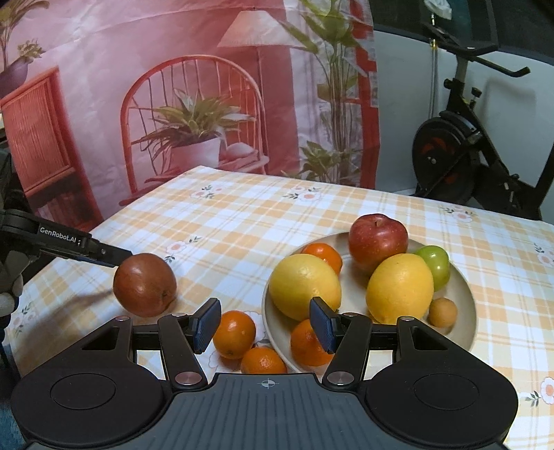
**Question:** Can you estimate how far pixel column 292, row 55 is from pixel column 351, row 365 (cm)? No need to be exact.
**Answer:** About 82 centimetres.

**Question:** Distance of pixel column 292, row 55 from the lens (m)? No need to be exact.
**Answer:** About 0.63 metres.

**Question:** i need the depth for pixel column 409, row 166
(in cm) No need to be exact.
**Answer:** About 136 centimetres.

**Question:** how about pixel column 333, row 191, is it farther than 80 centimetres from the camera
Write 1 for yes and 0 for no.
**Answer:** 0

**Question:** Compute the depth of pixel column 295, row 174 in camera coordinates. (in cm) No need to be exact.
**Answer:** About 85 centimetres.

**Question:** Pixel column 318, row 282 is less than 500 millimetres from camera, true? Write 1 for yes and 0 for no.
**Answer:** 1

